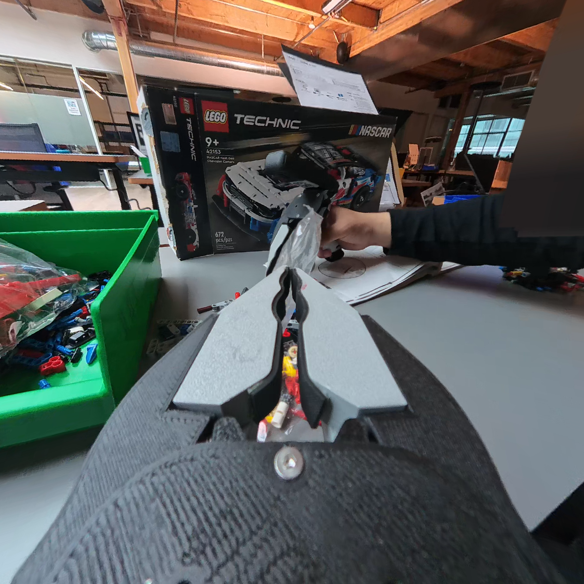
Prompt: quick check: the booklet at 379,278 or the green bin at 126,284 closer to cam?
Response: The green bin

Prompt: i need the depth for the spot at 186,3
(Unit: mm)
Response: 4557 mm

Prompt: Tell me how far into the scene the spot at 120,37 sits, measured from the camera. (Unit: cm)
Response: 438.9 cm

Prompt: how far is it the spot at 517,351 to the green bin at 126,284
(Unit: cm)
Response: 39.6 cm

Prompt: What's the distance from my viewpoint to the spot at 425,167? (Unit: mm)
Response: 4872 mm

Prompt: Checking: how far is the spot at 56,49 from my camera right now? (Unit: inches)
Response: 179.2 in

